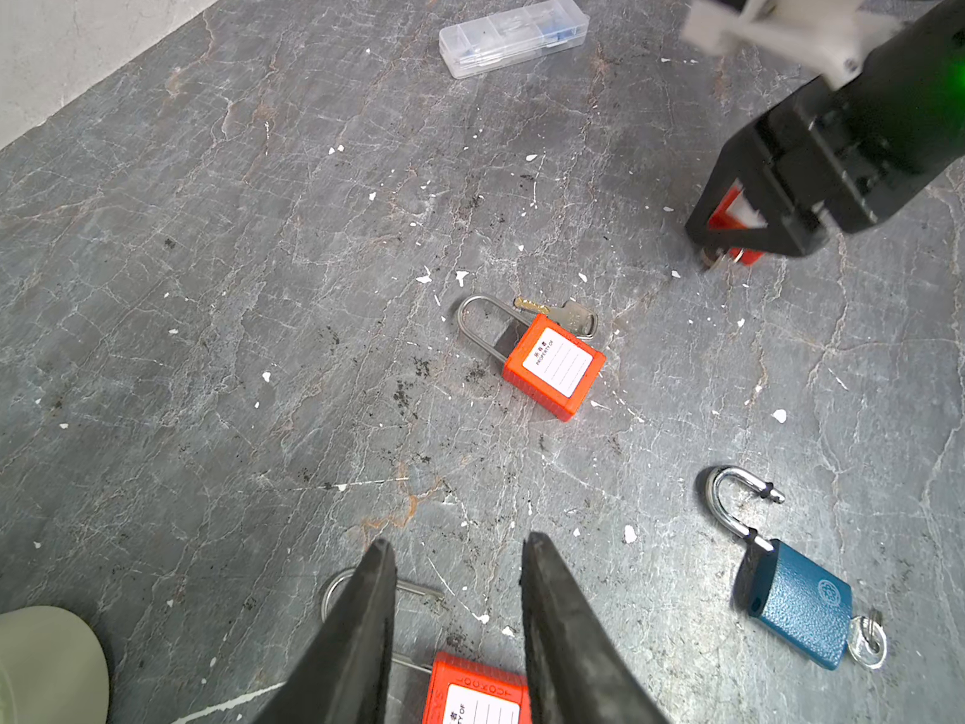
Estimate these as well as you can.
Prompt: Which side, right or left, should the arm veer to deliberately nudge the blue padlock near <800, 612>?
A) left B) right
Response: B

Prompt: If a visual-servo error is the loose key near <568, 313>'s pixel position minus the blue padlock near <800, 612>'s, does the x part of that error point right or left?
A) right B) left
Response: B

